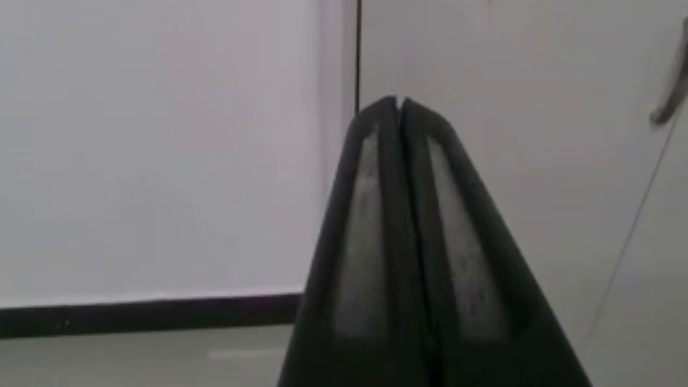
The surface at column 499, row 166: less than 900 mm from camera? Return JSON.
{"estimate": true}
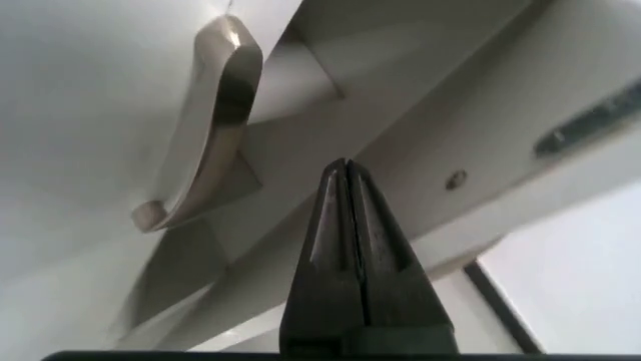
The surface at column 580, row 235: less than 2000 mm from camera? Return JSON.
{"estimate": true}
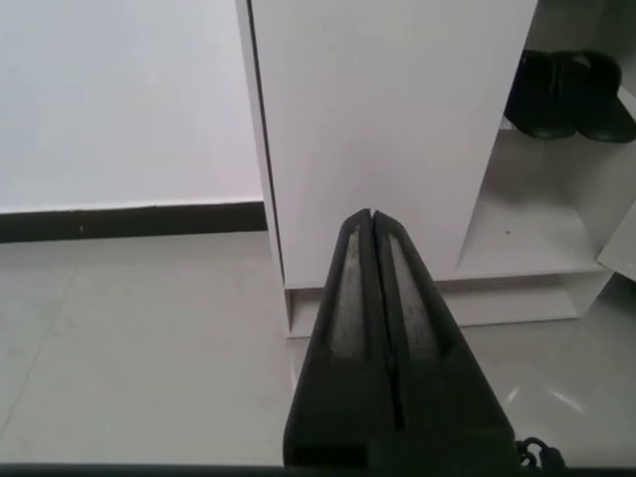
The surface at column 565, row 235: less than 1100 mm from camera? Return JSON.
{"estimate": true}
